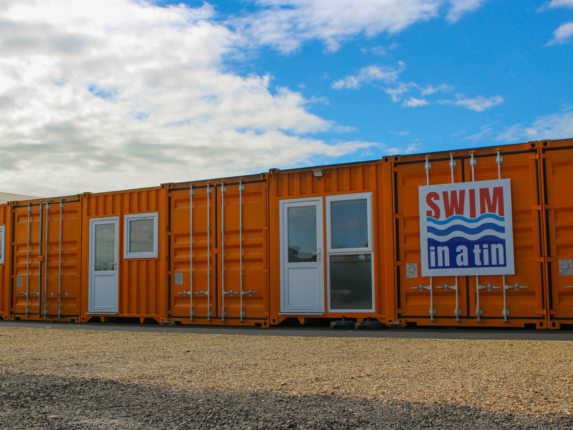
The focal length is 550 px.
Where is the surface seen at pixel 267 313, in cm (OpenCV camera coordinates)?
(-35, 179, 990)

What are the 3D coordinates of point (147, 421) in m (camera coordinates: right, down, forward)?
(-0.99, 1.46, 3.83)

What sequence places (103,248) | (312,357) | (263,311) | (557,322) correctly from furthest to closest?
(103,248) → (263,311) → (557,322) → (312,357)

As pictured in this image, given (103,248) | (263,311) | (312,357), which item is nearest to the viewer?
(312,357)

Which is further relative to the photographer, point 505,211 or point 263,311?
point 263,311

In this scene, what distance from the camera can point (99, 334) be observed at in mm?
9603

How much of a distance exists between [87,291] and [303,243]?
5.24 metres

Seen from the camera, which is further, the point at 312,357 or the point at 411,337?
the point at 411,337

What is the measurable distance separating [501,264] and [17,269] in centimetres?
1082

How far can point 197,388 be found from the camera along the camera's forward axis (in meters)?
4.79

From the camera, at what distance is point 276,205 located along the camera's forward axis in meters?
9.98

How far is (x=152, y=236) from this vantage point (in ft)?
36.6

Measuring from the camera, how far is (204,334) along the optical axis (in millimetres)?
9242

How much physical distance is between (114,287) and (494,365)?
27.0 ft

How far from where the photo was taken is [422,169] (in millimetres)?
9017

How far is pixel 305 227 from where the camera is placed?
32.1 ft

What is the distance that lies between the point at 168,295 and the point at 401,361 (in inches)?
237

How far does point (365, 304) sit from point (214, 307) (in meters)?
2.95

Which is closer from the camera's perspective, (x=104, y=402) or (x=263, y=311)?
(x=104, y=402)

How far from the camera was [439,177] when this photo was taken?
29.2 ft

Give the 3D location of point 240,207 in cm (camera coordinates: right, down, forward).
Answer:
(-86, -15, 1025)

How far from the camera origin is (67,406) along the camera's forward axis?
14.0 feet

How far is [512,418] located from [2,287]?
41.9ft
